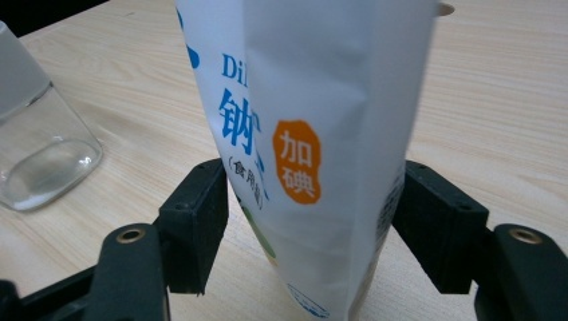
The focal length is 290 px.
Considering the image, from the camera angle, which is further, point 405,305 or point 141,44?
point 141,44

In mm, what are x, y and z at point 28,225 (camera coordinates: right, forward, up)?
(-171, 194, -44)

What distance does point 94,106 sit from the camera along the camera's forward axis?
28.9cm

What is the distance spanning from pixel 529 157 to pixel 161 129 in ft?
0.90

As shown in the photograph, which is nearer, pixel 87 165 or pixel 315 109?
pixel 315 109

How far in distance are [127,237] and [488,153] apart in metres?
0.22

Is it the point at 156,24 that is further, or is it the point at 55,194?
the point at 156,24

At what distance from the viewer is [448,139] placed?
0.682ft

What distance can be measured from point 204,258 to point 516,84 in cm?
28.8

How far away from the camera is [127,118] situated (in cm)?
26.8

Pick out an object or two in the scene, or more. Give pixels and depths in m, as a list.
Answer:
- upright white-and-blue bag (308, 134): 0.044 m

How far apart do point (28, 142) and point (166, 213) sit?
0.18 meters

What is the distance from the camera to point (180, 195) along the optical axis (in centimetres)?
7.3

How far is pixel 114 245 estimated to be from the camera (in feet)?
0.20

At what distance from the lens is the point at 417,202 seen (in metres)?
0.08

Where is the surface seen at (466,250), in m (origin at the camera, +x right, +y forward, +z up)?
(0.044, 0.070, -0.022)

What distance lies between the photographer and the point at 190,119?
0.838ft

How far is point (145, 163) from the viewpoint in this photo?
0.22m
